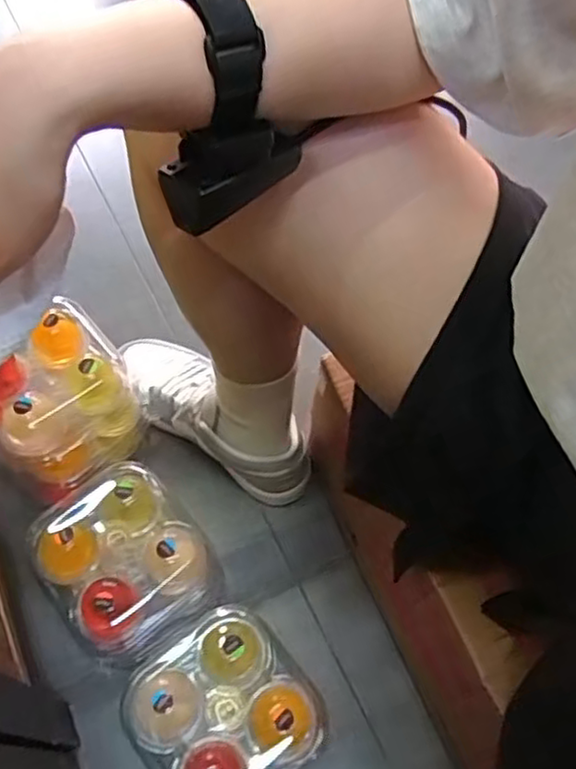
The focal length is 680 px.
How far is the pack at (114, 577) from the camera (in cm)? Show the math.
Edges: (70, 494), (170, 630)
Physical size ≈ 15.7 cm
Size in the image = √((170 - 70)² + (630 - 494)²) = 169 px
Distance = focal length · physical size / size in the image = 680 · 15.7 / 169 = 63.2 cm
